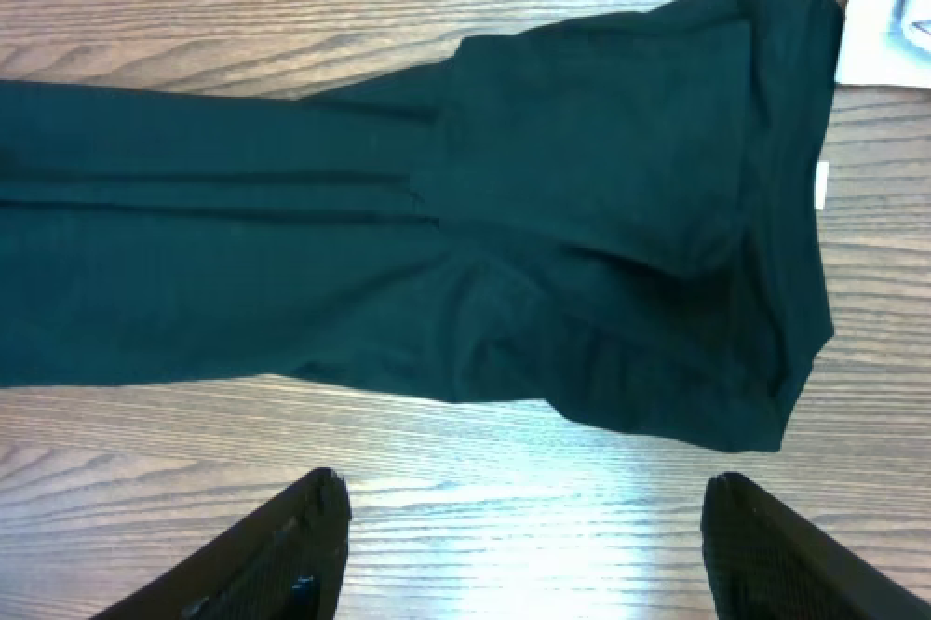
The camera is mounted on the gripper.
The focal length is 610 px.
The remaining forward travel before the fingers are even with the tag is 25.9cm.
For alignment with the tag, the direction of travel is right.
